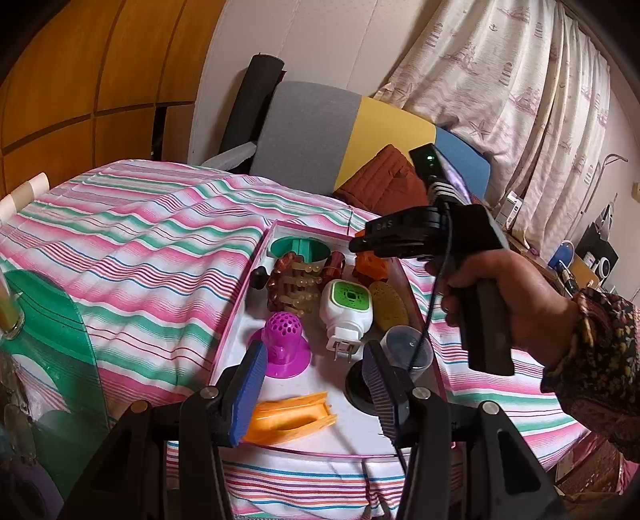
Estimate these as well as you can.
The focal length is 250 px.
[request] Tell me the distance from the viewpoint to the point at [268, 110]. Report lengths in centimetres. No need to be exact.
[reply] It's roughly 88 centimetres from the lens.
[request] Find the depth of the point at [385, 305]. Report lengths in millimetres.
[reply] 259 millimetres from the camera.
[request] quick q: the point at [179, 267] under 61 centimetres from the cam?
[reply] yes
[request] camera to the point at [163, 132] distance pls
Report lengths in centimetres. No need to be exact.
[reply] It's about 84 centimetres away.
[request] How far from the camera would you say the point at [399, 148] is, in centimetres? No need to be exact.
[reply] The point at [399, 148] sits about 92 centimetres away.
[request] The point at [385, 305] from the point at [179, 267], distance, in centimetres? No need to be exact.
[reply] About 24 centimetres apart.
